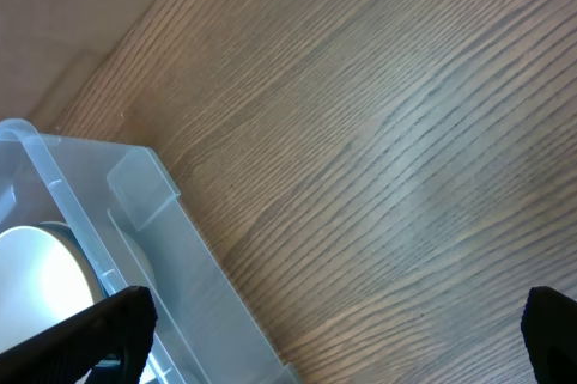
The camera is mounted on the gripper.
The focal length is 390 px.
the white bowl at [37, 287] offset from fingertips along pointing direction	0.23 metres
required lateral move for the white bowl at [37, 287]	Left
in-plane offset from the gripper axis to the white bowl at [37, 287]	Left: 0.30 metres, then down: 0.20 metres
